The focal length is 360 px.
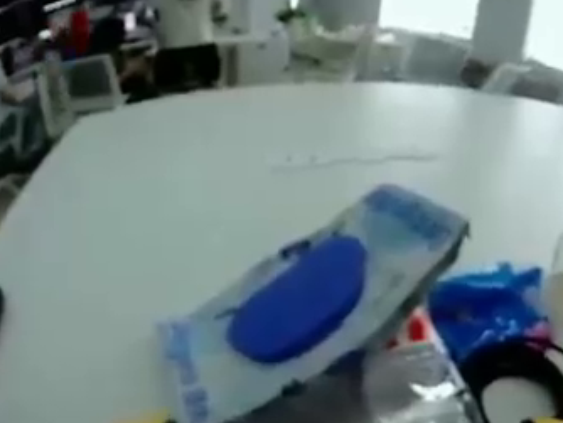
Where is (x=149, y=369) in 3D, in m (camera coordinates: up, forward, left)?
(-0.109, 0.230, 0.100)

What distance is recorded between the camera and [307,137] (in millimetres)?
623

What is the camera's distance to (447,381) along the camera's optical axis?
0.180 m

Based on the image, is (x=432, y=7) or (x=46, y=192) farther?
(x=432, y=7)

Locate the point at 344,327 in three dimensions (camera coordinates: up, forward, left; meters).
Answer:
(-0.064, 0.187, -0.034)

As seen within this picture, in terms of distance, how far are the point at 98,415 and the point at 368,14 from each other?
5.084 m

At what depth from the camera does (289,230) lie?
37.5cm

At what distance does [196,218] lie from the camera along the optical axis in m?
0.402

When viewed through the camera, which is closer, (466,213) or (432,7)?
(466,213)

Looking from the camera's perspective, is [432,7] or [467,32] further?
[432,7]

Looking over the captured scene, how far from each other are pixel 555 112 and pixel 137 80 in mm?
2372

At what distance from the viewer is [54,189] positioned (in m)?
0.505

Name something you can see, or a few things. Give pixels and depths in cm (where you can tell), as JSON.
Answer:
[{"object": "crinkly clear plastic bag", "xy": [420, 403]}, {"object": "big white table", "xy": [198, 198], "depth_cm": 44.2}]

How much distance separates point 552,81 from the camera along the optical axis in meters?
1.967

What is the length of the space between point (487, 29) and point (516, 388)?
3.280 metres

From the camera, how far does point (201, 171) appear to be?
511 mm

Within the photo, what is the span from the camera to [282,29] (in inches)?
122.46

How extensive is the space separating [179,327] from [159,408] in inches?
2.44
